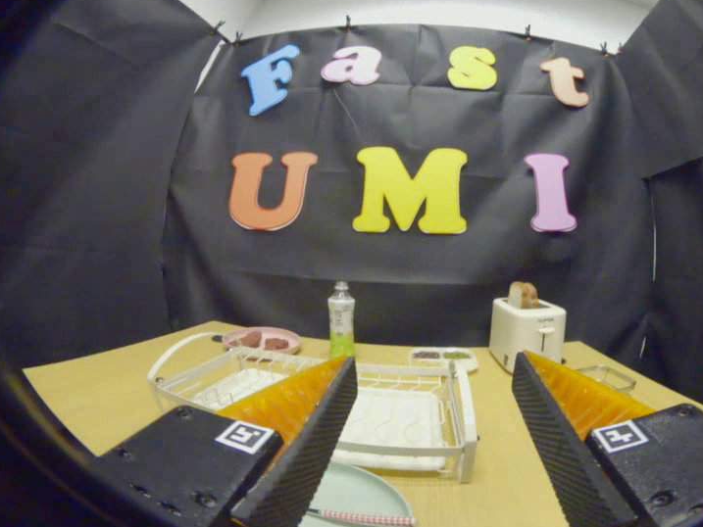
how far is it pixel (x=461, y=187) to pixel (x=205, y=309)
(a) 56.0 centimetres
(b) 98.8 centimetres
(b)
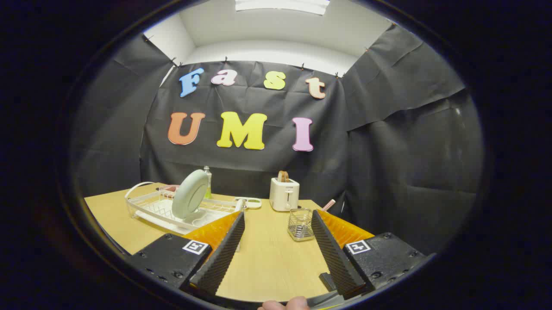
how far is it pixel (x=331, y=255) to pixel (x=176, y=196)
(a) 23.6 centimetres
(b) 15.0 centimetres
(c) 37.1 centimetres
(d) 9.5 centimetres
(c)
